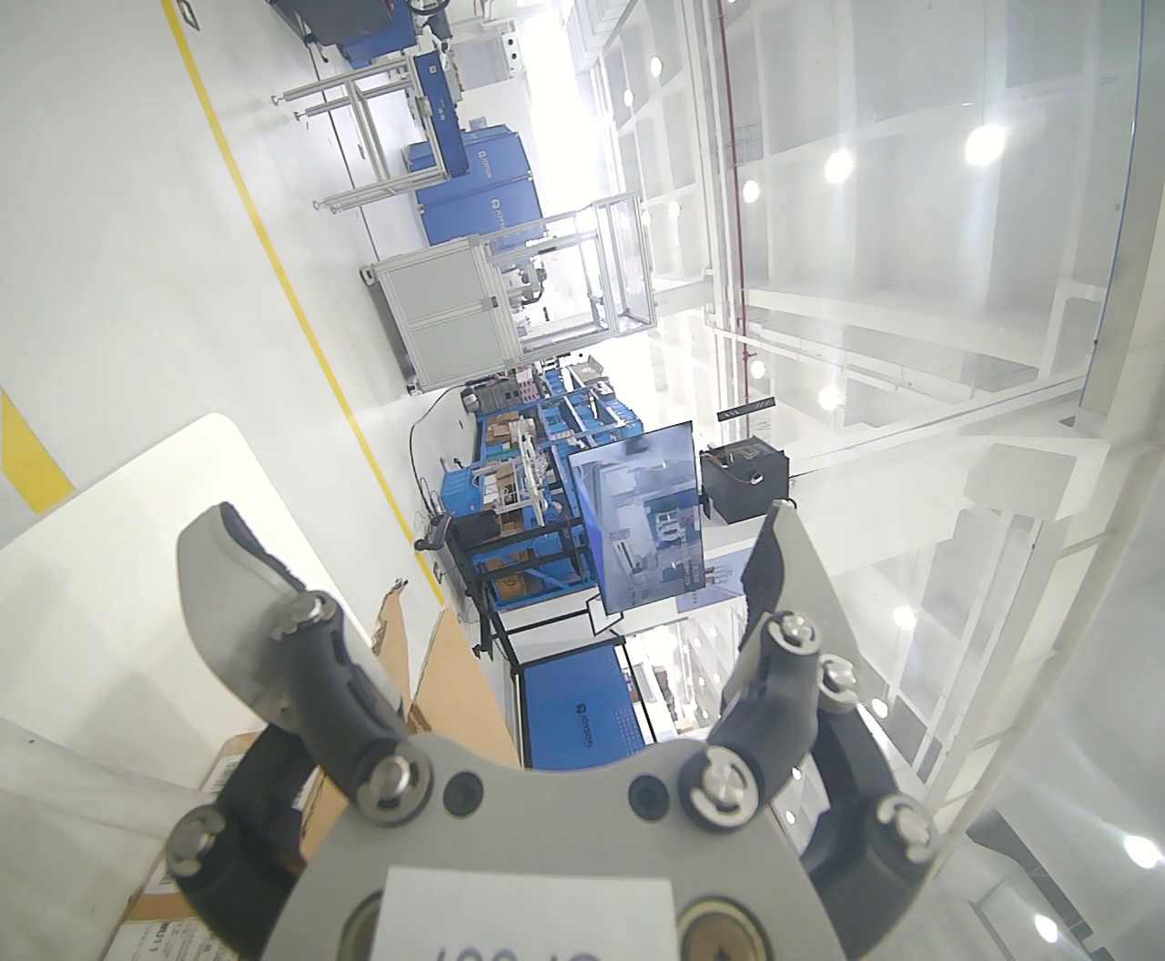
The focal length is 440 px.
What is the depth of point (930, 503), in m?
3.953
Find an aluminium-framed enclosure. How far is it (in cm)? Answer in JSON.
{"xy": [446, 310], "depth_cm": 304.1}
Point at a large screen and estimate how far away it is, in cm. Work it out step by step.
Position in the image: (642, 519)
Edges: (588, 534), (699, 506)
Apparent size = √((699 − 588)² + (534 − 506)²) = 114 px
Real size ≈ 78.5 cm
Depth = focal length × real size / apparent size = 440 × 78.5 / 114 = 303.0 cm
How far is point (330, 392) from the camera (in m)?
2.007
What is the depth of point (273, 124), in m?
2.041
